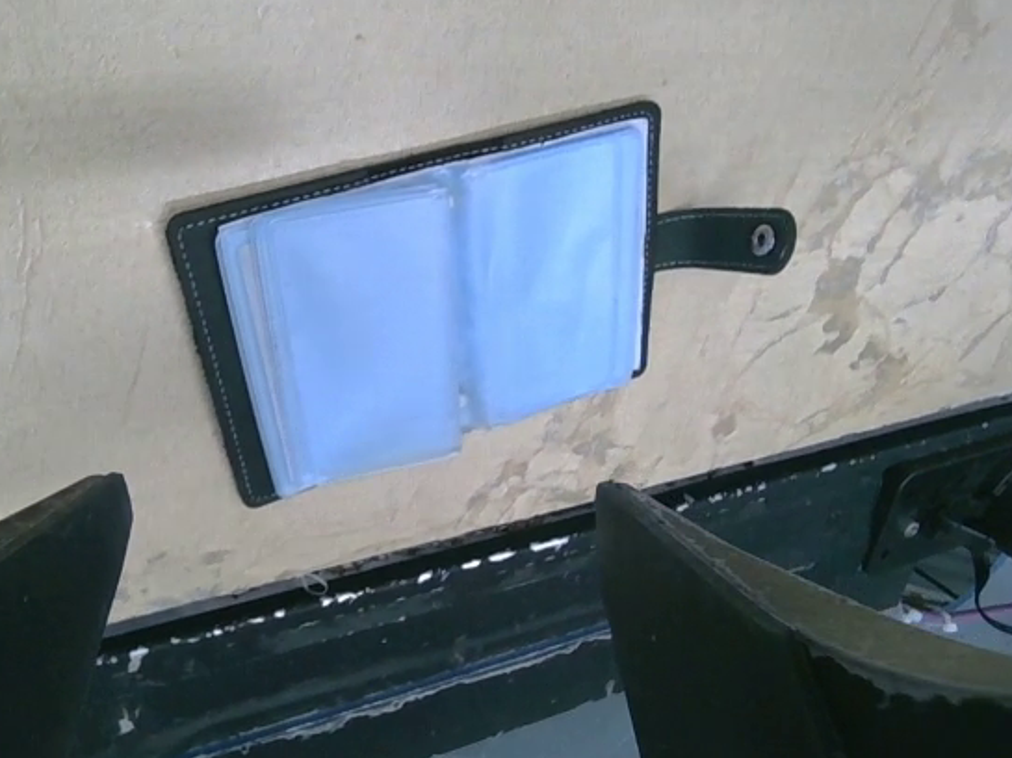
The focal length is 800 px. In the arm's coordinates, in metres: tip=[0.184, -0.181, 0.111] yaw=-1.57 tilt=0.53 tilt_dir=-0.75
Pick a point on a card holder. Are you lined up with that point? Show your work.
Card holder: pixel (418, 290)
Going straight down, the gripper lands at: (245, 308)
Offset right in the picture ≈ 0.053 m
Offset up in the picture ≈ -0.001 m
Picture right, in the arm's axes = (cos(yaw), sin(yaw)) = (cos(-1.57), sin(-1.57)) = (0.001, -1.000)
Picture up, in the arm's axes = (-sin(yaw), cos(yaw)) = (1.000, 0.001)
Move = offset right × picture right + offset up × picture up = 0.053 × (0.001, -1.000) + (-0.001) × (1.000, 0.001) = (-0.001, -0.053) m
Goal = tip + move = (0.184, -0.181) + (-0.001, -0.053) = (0.183, -0.234) m
Distance to move = √((-0.001)² + (-0.053)²) = 0.053 m
Lined up (within 0.02 m)? 0.053 ≥ 0.02, so no
